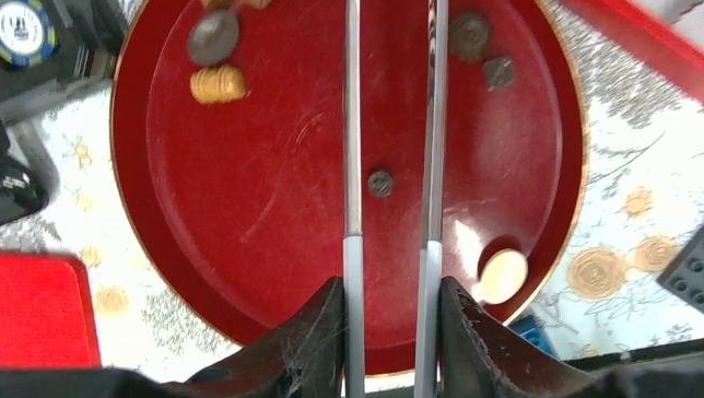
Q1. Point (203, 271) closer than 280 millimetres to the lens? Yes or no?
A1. no

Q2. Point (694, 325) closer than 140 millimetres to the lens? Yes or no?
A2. no

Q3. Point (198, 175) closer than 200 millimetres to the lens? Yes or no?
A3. no

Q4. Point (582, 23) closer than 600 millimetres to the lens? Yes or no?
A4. yes

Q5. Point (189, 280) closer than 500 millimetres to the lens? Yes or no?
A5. yes

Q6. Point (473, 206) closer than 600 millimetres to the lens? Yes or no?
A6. yes

